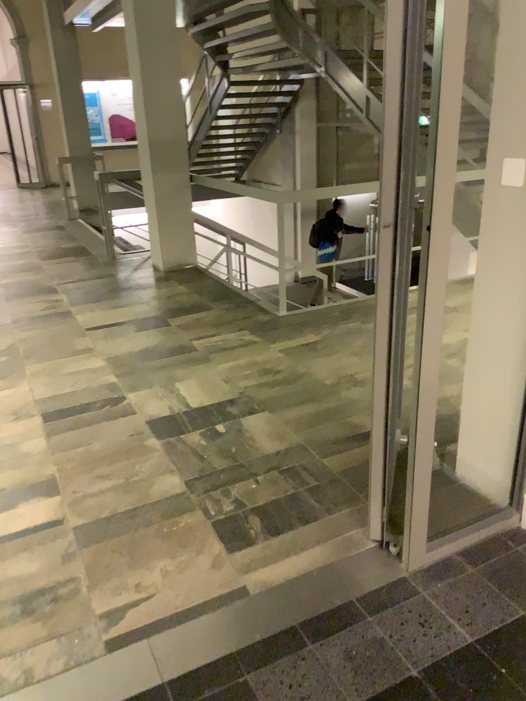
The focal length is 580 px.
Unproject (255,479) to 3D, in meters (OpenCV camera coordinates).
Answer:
(-0.03, 0.57, 2.41)

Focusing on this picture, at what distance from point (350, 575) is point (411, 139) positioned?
4.38 feet

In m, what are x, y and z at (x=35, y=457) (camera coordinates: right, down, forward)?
(-1.03, 0.52, 2.65)

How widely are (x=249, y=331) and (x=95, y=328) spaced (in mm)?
1128

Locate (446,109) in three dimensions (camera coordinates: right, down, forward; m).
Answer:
(0.43, -0.54, 1.35)

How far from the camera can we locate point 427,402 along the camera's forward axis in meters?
1.66

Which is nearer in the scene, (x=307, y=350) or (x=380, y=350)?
(x=380, y=350)

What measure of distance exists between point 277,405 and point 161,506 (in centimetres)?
94

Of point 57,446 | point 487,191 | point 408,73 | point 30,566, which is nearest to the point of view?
point 408,73

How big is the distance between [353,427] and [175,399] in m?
0.98

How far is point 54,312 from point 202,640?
3.47 metres

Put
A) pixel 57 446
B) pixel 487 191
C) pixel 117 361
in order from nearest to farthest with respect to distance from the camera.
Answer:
pixel 487 191
pixel 57 446
pixel 117 361

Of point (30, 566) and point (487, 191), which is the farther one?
point (30, 566)

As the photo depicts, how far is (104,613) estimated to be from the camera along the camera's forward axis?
177 cm

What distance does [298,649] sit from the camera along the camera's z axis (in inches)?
63.8

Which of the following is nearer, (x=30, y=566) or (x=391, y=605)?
(x=391, y=605)

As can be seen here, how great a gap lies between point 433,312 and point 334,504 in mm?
987

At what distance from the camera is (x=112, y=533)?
6.91 ft

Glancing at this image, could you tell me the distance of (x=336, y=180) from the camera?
4375mm

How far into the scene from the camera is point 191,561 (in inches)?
77.4

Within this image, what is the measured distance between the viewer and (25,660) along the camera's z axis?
5.34 ft

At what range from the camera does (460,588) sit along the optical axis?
1797mm

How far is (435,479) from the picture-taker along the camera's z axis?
7.62 ft
